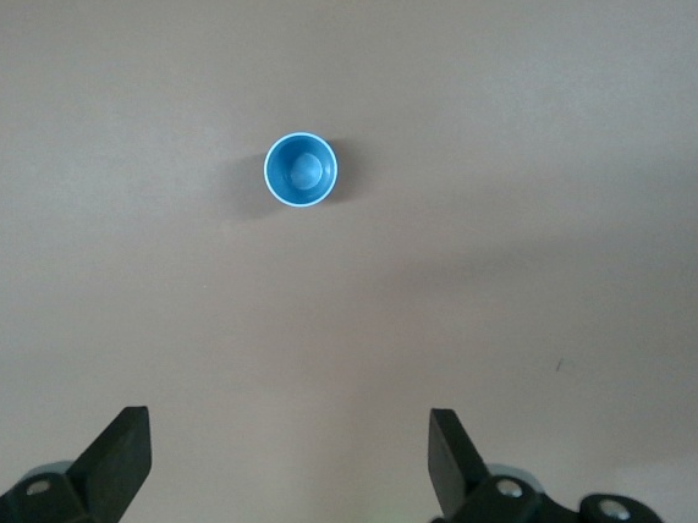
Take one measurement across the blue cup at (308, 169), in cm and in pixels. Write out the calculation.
Physical span ≈ 8.3 cm
Endpoints: (264, 169), (336, 169)
Span in the image = 336 - 264 = 72 px
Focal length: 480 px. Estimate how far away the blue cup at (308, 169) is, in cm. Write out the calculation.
Depth = focal length × physical span / span in the image = 480 × 8.3 / 72 = 55.3 cm
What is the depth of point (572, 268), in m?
0.628
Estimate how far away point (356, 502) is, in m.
0.681
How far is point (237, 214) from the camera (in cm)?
61.0
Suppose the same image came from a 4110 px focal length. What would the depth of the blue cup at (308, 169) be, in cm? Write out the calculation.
Depth = focal length × physical span / span in the image = 4110 × 8.3 / 72 = 473.8 cm
